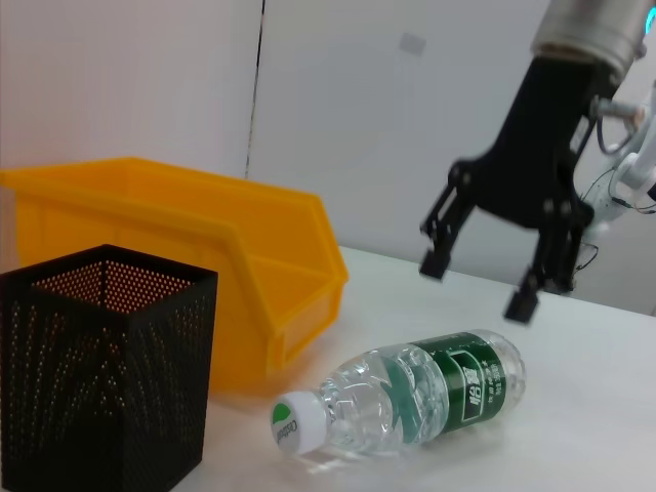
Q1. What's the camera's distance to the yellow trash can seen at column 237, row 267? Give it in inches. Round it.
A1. 15 inches

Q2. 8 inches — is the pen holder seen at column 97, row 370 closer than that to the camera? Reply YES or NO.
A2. NO

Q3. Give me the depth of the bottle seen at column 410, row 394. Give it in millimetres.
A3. 360 millimetres

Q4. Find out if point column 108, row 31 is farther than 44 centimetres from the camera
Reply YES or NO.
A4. YES

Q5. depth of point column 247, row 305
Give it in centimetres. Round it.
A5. 38 centimetres

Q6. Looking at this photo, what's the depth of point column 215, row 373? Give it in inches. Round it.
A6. 16 inches

